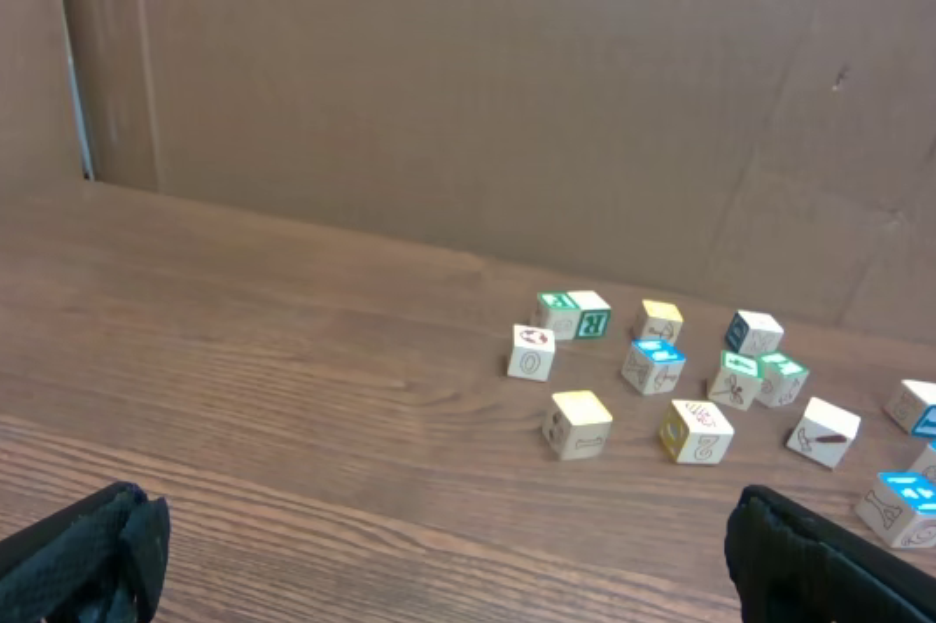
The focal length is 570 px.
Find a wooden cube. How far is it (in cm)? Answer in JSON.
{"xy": [578, 419], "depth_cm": 34.8}
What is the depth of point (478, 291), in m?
0.549
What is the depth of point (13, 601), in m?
0.069
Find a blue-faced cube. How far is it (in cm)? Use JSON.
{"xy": [905, 508], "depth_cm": 32.0}
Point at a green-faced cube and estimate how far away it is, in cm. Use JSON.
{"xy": [784, 373], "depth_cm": 42.4}
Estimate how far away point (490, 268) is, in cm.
59.9
